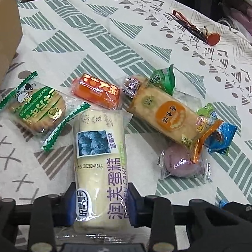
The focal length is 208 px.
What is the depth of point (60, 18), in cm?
33.4
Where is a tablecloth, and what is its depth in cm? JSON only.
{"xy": [133, 43], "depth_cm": 33.0}
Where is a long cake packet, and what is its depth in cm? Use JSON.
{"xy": [100, 163], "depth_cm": 14.5}
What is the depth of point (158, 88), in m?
0.217
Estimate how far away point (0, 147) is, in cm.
17.9
